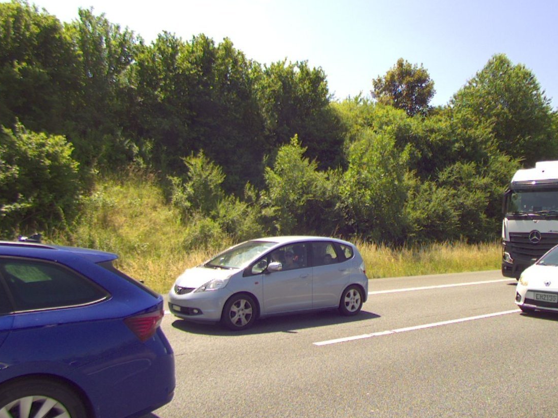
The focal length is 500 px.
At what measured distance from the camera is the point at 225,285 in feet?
26.1

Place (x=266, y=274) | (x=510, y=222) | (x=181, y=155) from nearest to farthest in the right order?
(x=266, y=274) < (x=510, y=222) < (x=181, y=155)

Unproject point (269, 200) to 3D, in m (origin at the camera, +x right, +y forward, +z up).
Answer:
(-0.38, 21.29, 0.34)

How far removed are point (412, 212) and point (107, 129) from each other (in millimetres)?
15088

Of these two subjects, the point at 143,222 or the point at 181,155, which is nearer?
the point at 143,222

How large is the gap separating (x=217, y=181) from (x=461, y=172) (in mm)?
16895

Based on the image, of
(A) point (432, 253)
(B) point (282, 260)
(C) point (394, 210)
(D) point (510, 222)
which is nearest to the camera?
(B) point (282, 260)

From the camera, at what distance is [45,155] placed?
18233 mm

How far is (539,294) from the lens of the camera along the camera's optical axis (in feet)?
30.3

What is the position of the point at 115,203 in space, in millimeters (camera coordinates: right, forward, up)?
(-5974, 18953, 184)

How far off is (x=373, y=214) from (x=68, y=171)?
13035 millimetres

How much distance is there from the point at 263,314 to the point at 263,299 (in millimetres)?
261

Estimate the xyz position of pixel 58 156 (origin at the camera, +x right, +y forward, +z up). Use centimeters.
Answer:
(-742, 1762, 170)

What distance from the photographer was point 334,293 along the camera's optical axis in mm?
9167

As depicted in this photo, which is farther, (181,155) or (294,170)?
(181,155)

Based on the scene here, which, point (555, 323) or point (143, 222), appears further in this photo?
point (143, 222)

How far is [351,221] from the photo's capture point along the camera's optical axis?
81.2 feet

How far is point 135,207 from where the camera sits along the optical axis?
20.3 m

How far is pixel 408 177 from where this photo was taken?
91.7 ft

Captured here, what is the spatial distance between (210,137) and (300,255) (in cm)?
1687

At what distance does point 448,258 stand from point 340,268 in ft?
44.8

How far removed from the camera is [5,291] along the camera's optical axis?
3040mm

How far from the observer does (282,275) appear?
8548 mm
